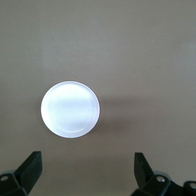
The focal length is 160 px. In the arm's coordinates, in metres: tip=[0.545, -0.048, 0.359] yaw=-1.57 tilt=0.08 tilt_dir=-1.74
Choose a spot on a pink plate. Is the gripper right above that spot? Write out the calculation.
Pink plate: at (71, 109)
Where the gripper would land: (87, 102)
Gap right in the picture: about -0.054 m
Gap up in the picture: about -0.022 m
Picture right, in the arm's axes = (cos(yaw), sin(yaw)) = (cos(-1.57), sin(-1.57)) = (0.001, -1.000)
Picture up, in the arm's axes = (-sin(yaw), cos(yaw)) = (1.000, 0.001)
Move = gap right * picture right + gap up * picture up = -0.054 * (0.001, -1.000) + (-0.022) * (1.000, 0.001) = (-0.022, 0.054) m
New position = tip + move = (0.545, -0.048) + (-0.022, 0.054) = (0.523, 0.006) m
Distance to move = sqrt((-0.022)^2 + 0.054^2) = 0.058 m
Lined up (within 0.02 m)? 0.058 >= 0.02, so no
